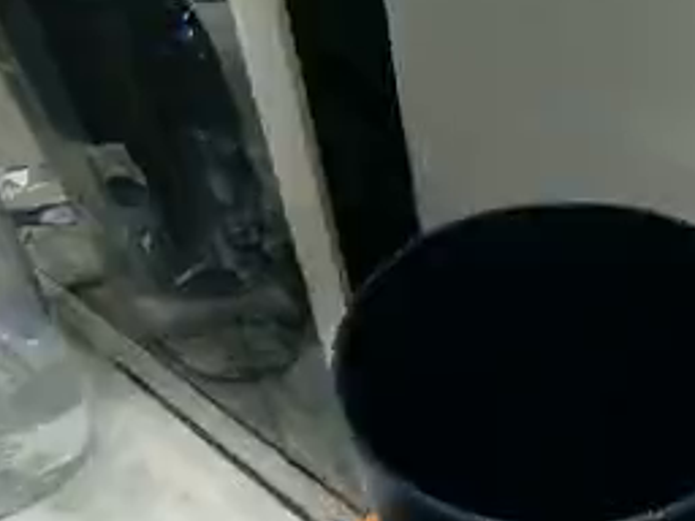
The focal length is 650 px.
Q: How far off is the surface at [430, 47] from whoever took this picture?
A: Roughly 18.0 cm from the viewpoint.
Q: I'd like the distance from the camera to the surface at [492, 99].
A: Its depth is about 19.7 cm.
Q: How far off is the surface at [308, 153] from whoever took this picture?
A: It's about 18.3 cm away.
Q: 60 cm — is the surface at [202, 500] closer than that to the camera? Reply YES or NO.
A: YES.
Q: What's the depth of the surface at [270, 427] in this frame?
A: About 33.4 cm.
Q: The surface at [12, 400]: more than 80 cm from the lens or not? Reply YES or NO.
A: NO.
